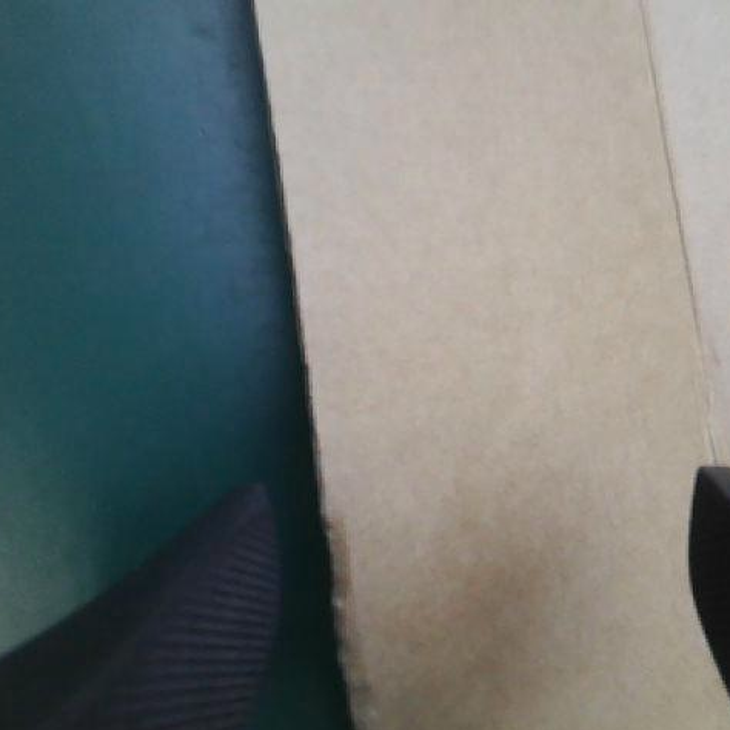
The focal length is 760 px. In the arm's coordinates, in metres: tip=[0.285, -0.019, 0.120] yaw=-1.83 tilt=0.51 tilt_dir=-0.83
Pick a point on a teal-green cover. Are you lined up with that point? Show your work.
Teal-green cover: at (128, 308)
Going straight down, the gripper lands at: (425, 494)
Error right in the image ≈ -0.056 m
Error up in the image ≈ 0.039 m
Image right, in the arm's axes = (cos(yaw), sin(yaw)) = (cos(-1.83), sin(-1.83)) = (-0.256, -0.967)
Image up, in the arm's axes = (-sin(yaw), cos(yaw)) = (0.967, -0.256)
Move = error right * image right + error up * image up = -0.056 * (-0.256, -0.967) + 0.039 * (0.967, -0.256) = (0.052, 0.044) m
Goal = tip + move = (0.285, -0.019) + (0.052, 0.044) = (0.337, 0.025) m
Length of the move = sqrt(0.052^2 + 0.044^2) = 0.068 m
Lined up (within 0.02 m)? 0.068 >= 0.02, so no
